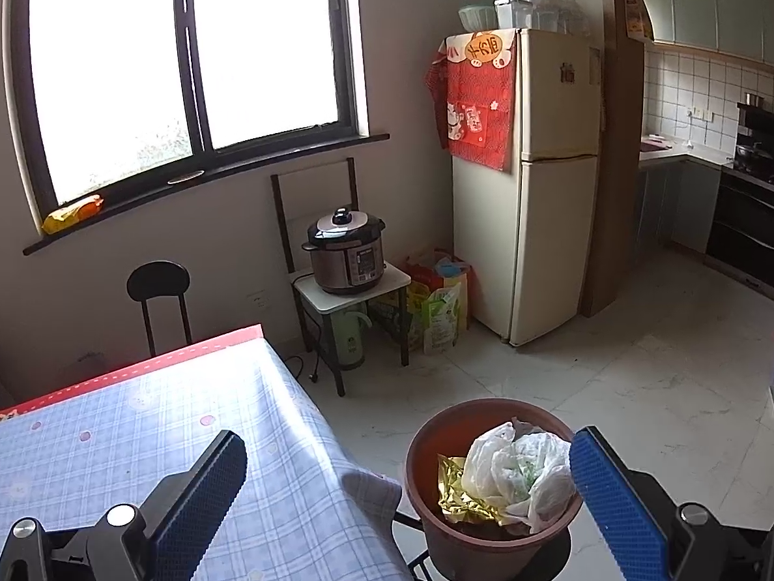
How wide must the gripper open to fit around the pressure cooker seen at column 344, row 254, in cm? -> about 27.7 cm
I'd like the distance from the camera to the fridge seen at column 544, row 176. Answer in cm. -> about 140.5 cm
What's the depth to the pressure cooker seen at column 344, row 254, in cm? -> about 137.3 cm
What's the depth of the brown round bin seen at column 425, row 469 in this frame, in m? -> about 0.561 m
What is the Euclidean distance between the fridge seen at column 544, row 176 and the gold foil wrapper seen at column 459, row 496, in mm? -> about 1271 mm
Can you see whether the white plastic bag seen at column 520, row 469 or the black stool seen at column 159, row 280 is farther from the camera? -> the black stool
